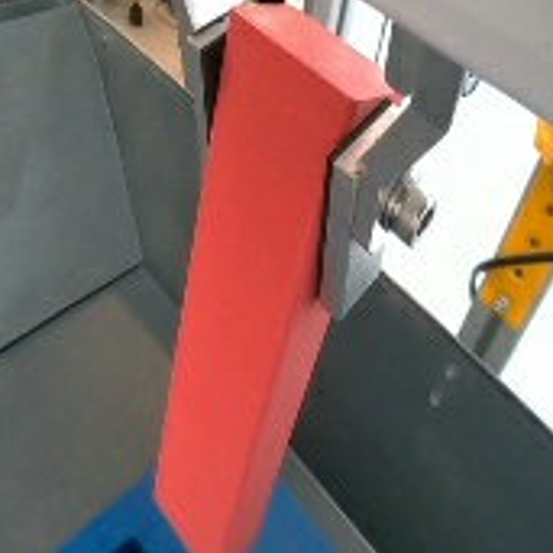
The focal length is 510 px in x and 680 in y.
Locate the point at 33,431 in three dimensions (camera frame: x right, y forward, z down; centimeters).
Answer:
(-20.1, 40.6, 9.7)

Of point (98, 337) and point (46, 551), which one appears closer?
point (46, 551)

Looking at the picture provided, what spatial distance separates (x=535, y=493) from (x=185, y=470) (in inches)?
9.59

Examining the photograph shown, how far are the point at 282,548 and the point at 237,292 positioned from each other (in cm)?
23.1

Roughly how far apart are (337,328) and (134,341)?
0.201 meters

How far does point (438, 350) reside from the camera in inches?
13.75

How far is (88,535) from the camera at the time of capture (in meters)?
0.319

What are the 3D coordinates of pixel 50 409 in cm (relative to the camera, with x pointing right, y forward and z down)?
(-19.3, 42.0, 8.5)

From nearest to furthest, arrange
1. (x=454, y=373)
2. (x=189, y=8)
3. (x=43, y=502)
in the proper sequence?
(x=189, y=8) < (x=454, y=373) < (x=43, y=502)

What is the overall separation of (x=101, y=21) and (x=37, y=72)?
0.243ft

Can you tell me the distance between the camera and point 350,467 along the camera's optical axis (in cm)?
40.4

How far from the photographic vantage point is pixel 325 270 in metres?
0.139

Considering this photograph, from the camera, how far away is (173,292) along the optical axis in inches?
20.04

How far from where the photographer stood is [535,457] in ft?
1.043

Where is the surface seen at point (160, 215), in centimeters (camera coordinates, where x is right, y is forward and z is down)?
(-11.6, 50.3, -4.5)

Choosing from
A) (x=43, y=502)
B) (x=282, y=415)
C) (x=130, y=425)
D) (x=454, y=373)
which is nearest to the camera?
(x=282, y=415)

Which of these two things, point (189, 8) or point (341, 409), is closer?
point (189, 8)

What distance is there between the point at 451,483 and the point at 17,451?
33.5 centimetres

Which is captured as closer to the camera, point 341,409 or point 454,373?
point 454,373

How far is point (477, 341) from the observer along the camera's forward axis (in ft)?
1.278

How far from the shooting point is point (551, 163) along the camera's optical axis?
12.33 inches

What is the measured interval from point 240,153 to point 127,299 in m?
0.395

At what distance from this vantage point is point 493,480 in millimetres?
336
